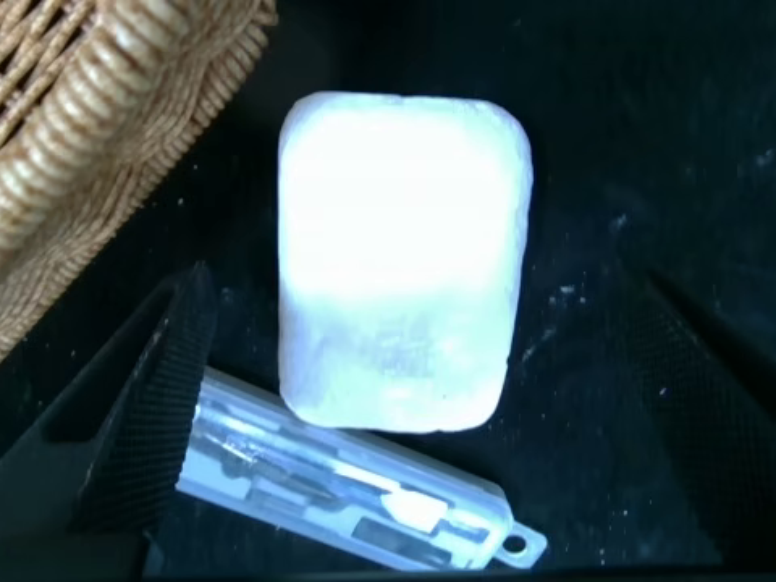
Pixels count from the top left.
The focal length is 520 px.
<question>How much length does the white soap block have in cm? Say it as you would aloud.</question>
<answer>eight centimetres</answer>
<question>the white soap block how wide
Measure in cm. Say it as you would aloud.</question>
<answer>six centimetres</answer>
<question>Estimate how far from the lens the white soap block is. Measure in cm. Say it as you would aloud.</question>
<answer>twelve centimetres</answer>
